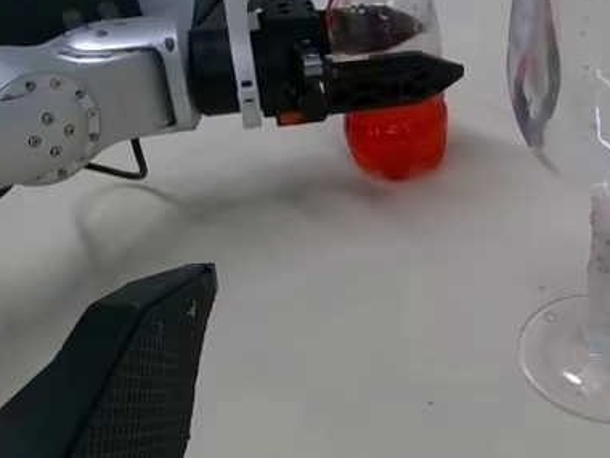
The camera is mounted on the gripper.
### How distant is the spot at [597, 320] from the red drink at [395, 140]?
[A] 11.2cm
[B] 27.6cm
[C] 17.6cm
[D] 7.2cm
C

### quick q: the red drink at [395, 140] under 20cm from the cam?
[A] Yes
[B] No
B

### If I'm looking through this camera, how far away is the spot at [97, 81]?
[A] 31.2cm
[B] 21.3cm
A

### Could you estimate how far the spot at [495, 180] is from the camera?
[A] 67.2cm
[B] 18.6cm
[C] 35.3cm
C

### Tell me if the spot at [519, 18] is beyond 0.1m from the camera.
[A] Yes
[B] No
A

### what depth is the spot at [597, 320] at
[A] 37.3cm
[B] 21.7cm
B

